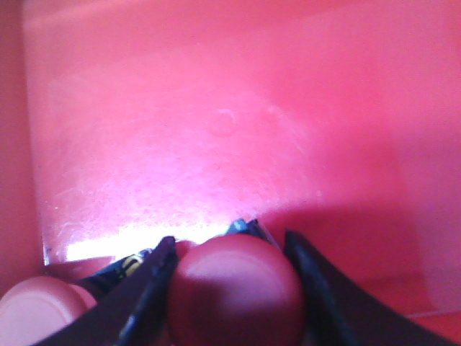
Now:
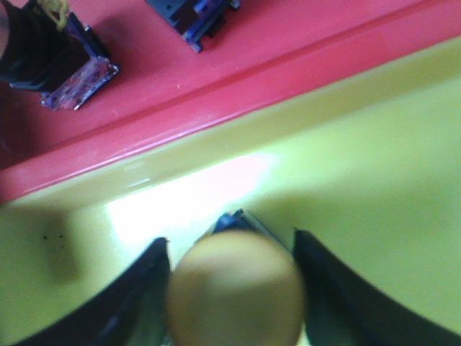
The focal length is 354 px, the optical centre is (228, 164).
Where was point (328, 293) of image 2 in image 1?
on the gripper
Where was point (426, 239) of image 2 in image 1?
out of view
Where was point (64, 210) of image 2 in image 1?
out of view
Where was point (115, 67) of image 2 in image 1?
hidden
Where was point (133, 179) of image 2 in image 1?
out of view
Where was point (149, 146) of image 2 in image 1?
out of view
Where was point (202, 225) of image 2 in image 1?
out of view
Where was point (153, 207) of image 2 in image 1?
out of view
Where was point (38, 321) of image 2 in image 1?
out of view
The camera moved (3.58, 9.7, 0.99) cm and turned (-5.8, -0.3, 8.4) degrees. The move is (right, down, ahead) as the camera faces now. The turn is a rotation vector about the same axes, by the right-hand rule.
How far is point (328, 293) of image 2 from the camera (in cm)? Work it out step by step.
In image 1: it moves with the camera, so can't triangulate
Depth by eye: about 8.1 cm
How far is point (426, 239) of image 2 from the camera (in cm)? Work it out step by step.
In image 1: out of view, so can't triangulate
Depth by eye: about 15.7 cm
